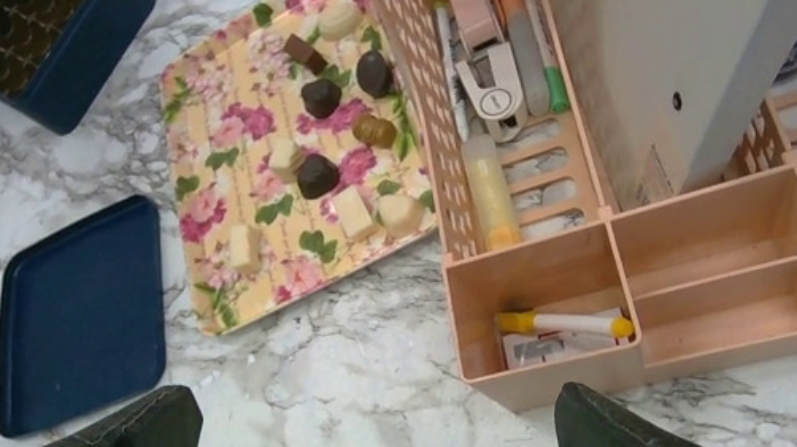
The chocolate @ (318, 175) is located 341 millimeters from the end effector's fingertips.
